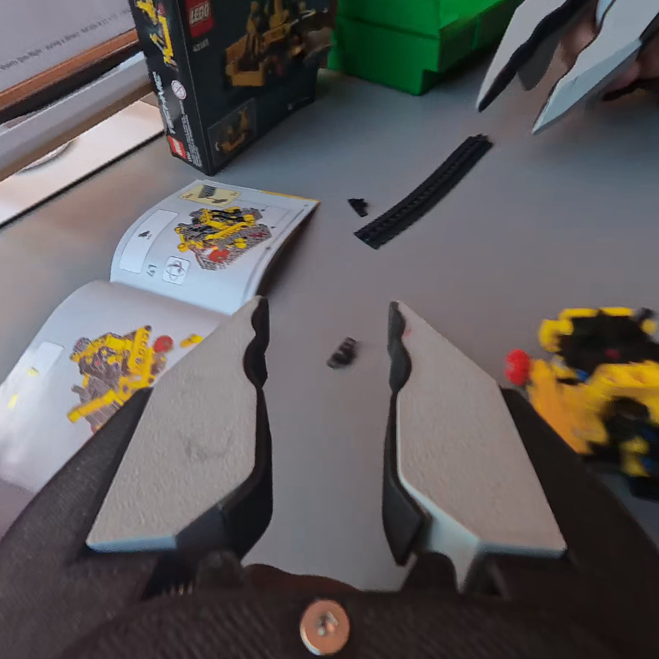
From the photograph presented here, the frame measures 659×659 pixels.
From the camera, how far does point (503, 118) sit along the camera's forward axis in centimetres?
36.0

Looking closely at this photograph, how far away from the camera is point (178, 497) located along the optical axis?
68 mm

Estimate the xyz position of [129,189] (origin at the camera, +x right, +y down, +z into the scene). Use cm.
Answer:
(-16.0, -11.2, 33.2)

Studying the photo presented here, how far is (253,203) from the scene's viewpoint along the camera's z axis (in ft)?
0.991

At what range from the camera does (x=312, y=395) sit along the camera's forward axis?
0.211 metres

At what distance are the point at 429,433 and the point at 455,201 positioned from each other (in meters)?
0.255

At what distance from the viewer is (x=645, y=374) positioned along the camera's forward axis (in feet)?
0.430

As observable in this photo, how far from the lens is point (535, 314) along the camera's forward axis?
234mm

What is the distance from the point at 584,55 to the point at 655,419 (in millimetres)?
223

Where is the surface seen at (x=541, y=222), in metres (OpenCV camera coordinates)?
(0.143, -0.072, 0.279)

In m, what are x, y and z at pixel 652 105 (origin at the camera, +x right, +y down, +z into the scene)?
(0.278, -0.193, 0.358)

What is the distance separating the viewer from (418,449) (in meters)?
0.078

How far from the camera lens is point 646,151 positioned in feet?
1.044

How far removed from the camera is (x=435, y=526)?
6.6 cm

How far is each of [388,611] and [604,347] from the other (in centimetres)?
14.5

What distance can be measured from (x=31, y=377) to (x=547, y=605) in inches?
9.72
